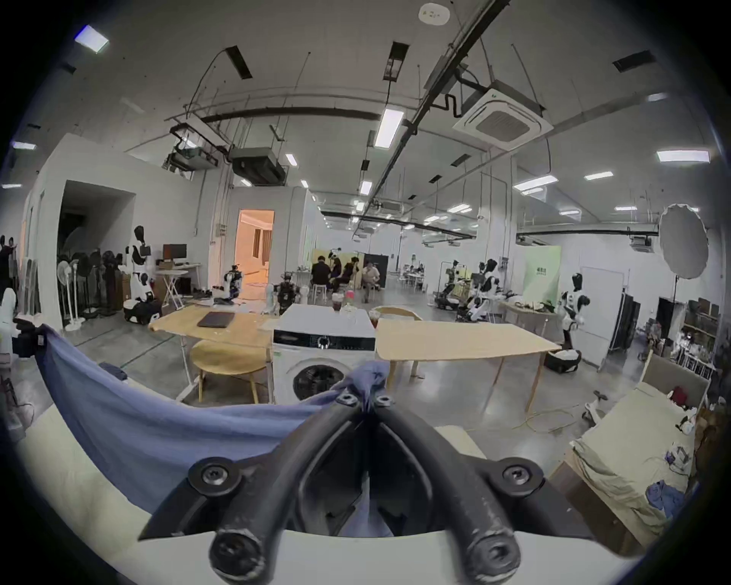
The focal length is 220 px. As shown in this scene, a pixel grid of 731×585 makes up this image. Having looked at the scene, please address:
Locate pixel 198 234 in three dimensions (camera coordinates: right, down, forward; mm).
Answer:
(-4442, -1557, 4504)

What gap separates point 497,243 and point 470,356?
5.584m

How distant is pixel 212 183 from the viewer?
14.309 ft

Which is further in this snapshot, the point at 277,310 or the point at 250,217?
the point at 250,217

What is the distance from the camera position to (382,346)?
1.311m

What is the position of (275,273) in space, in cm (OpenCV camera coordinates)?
(-252.3, -53.4, 573.3)

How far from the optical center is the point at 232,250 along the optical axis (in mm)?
5395

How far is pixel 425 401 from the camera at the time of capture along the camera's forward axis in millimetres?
1877

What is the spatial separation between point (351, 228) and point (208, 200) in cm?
485.5

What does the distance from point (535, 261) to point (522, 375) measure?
2876mm

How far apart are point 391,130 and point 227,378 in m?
4.021

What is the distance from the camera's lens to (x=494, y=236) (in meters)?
5.443

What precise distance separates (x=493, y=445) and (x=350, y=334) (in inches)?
58.16

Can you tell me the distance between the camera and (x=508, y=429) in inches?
54.74

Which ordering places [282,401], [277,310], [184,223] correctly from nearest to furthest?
[282,401], [277,310], [184,223]

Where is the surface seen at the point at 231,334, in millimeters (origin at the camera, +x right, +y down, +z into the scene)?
(-833, 260, 1165)

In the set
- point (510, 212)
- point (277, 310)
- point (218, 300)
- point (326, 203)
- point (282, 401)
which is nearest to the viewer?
point (282, 401)

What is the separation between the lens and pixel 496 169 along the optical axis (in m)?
5.089

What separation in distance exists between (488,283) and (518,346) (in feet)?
7.781

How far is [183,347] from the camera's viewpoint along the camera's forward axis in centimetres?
128.6

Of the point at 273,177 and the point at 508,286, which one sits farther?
the point at 508,286

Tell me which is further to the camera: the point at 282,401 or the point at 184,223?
the point at 184,223

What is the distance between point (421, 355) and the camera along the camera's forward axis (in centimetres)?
122.8
